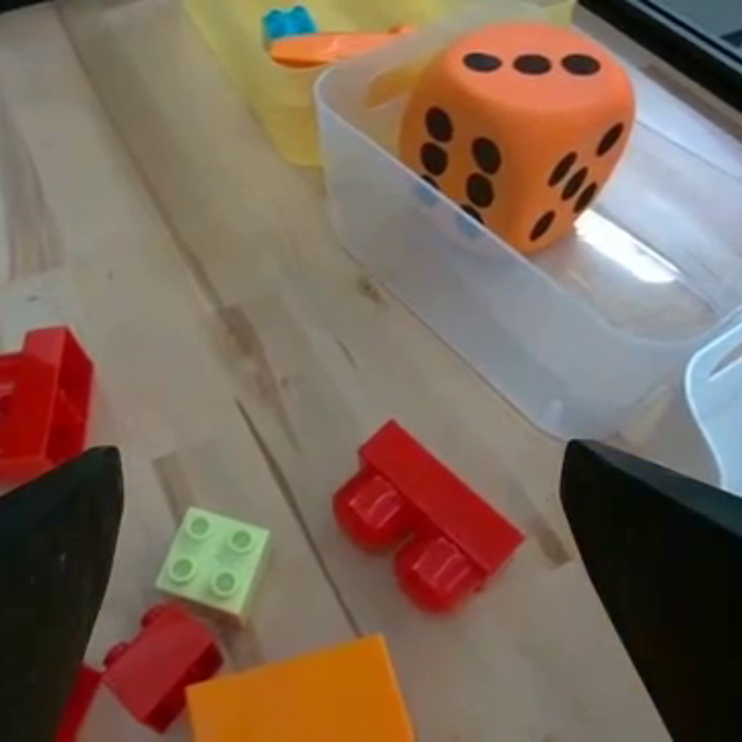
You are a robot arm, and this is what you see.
### If a caption for this image read 'the light-green block seen at <213, 565> is on the right, the orange die seen at <516, 124> is on the left', would the caption contain an error?
Yes

### In a swap of the orange die seen at <516, 124> and the light-green block seen at <213, 565>, is the orange die seen at <516, 124>'s trip across the image toward the right or left?
Left

### With a gradient filter shading the upper part of the frame, which of the light-green block seen at <213, 565> or the orange die seen at <516, 124> receives heavier shading?
The orange die

